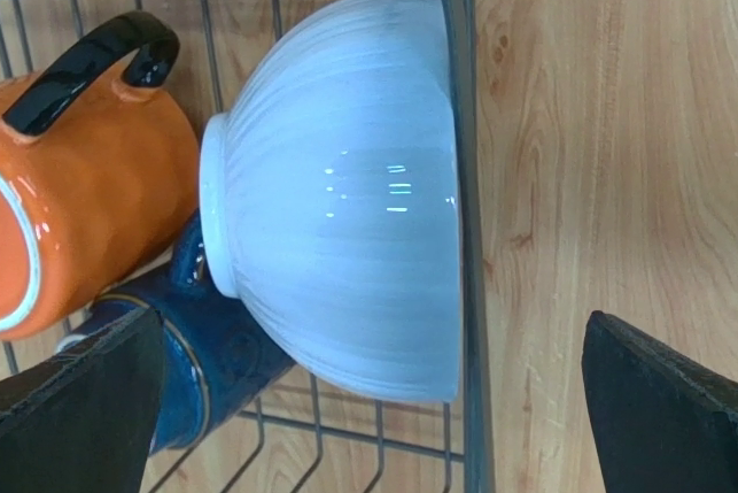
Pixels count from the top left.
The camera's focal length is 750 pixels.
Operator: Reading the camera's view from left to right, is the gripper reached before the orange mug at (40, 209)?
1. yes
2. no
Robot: 2
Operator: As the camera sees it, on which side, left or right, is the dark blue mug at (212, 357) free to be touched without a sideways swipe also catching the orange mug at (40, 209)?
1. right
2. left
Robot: 1
